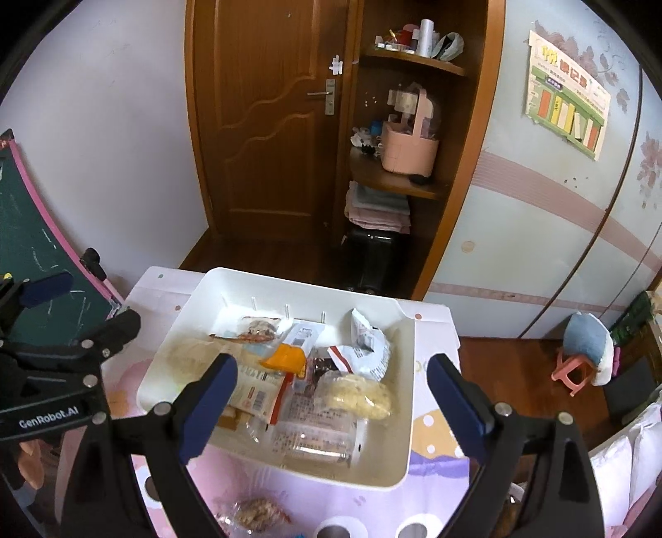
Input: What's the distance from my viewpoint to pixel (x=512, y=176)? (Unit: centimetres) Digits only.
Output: 57.5
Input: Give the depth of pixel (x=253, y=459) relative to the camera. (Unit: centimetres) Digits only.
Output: 19.6
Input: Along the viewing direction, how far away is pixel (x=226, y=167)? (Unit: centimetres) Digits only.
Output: 129.7
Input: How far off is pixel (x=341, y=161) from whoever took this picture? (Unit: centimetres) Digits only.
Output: 120.9
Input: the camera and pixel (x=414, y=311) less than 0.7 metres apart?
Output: Yes.
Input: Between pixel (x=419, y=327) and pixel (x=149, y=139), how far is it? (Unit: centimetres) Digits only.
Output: 131.4
